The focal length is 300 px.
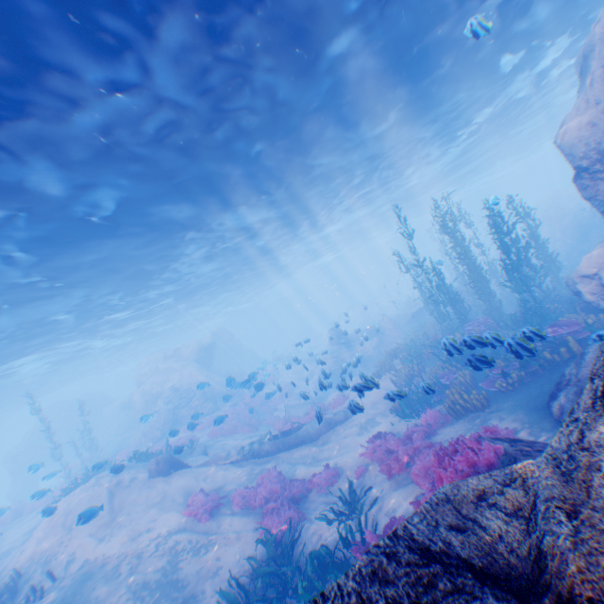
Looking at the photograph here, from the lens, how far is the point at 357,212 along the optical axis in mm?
31281

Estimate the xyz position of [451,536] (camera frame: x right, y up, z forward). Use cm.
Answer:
(125, -196, 253)

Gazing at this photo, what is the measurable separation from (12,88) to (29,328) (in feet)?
59.5

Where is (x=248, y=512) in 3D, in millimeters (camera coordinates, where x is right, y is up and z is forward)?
(-1890, -7475, 10703)

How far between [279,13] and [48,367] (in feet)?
124

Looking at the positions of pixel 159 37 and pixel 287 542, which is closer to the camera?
pixel 159 37

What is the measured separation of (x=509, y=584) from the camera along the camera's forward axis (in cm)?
204

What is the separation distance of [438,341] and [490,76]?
48.2 ft

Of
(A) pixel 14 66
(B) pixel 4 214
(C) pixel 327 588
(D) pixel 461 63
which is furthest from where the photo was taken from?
(D) pixel 461 63

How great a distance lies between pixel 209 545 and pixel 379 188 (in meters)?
26.6

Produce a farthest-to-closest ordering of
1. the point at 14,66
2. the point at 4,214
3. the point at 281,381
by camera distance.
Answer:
the point at 281,381 → the point at 4,214 → the point at 14,66

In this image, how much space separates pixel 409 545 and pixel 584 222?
101 feet

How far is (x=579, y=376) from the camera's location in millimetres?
6922

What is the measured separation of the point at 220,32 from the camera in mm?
7395

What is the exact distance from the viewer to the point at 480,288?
14594 mm

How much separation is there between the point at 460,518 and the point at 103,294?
22398 mm

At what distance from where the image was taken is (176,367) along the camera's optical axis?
3159 cm

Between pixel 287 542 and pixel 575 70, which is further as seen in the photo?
pixel 575 70

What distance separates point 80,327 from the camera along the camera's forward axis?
24.0 metres

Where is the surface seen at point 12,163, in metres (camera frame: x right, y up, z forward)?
(-7.72, 3.69, 8.06)

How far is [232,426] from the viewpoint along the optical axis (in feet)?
64.8

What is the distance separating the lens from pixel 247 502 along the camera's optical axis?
10836 mm

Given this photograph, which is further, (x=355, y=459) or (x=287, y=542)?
(x=355, y=459)
